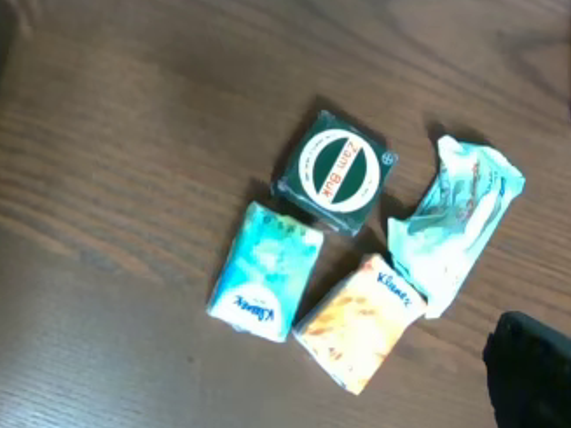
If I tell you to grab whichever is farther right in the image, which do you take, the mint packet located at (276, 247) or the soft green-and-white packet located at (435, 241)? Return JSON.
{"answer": "the soft green-and-white packet"}

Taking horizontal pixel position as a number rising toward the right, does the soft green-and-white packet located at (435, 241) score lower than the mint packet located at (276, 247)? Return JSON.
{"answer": "no"}

